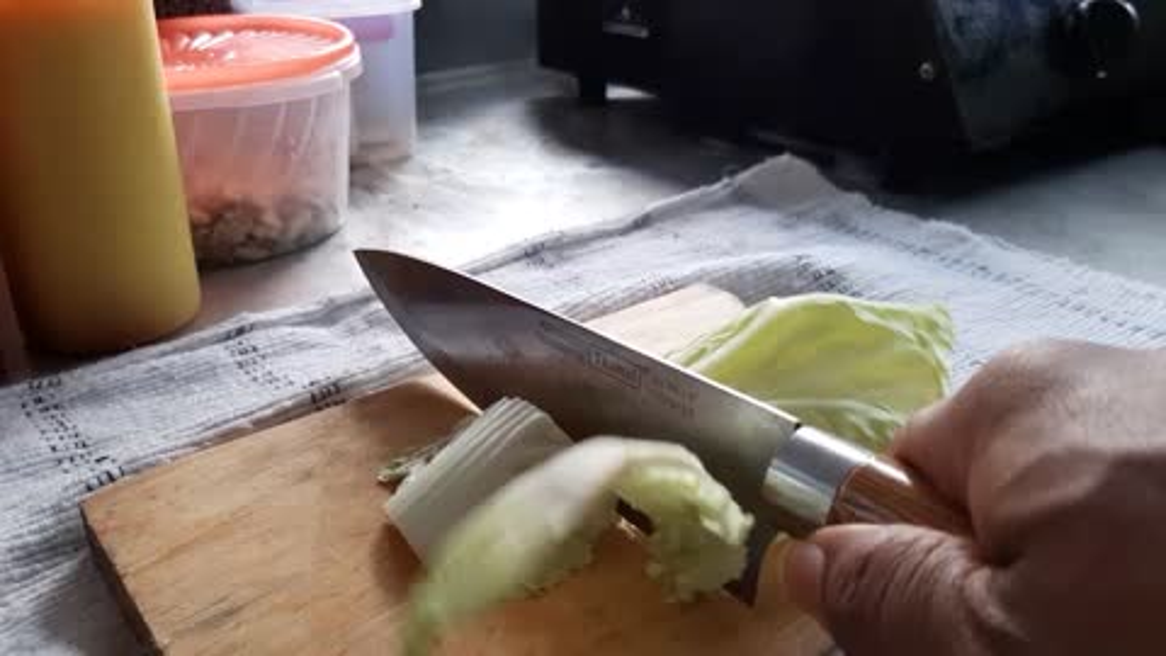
point-to-point distance the red container lid at (248, 49)–the knife handle at (848, 489): 46.6 centimeters
closer: the cabbage at (831, 360) or the knife handle at (848, 489): The knife handle
the red container lid distance from lens: 88.4 centimeters
distant one of the plastic food container at (261, 129), the surface at (450, 506): The plastic food container at (261, 129)
the surface at (334, 232) camera range: 93.0 centimeters
depth at the surface at (795, 331): 69.1 centimeters
